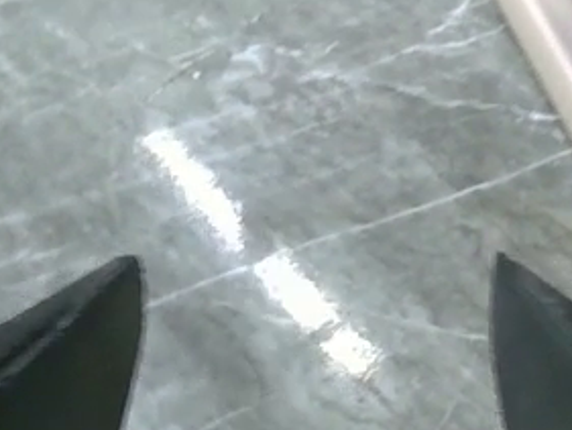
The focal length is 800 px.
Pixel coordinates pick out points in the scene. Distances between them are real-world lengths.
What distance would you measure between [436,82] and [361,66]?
4.9 centimetres

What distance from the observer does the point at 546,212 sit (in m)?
0.449

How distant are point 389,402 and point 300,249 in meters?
0.099

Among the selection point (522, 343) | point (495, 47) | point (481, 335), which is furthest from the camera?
point (495, 47)

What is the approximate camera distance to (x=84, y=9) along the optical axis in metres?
0.557

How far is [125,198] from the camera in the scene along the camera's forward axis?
48.9cm

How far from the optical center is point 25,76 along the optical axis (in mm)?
538

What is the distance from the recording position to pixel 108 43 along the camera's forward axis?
0.541m

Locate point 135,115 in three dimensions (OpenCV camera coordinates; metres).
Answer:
(-0.095, -0.064, 0.513)

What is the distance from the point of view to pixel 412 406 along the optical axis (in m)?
0.414

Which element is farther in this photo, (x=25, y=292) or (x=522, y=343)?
(x=25, y=292)

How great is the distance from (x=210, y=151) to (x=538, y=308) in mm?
394

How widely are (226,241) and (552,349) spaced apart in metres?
0.373

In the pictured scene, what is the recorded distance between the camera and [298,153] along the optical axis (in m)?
0.486

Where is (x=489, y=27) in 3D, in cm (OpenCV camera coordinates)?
(13.2, -12.2, 50.8)

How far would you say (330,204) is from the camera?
0.469m

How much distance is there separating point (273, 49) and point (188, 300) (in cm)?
17.5

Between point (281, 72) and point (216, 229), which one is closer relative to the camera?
point (216, 229)

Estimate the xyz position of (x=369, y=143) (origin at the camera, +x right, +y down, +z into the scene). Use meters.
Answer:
(0.051, -0.043, 0.483)

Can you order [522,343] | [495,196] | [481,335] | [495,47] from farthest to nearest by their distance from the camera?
[495,47], [495,196], [481,335], [522,343]

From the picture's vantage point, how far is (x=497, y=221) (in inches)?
17.74

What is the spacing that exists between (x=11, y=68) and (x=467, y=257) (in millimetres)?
325

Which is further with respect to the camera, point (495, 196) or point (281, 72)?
point (281, 72)
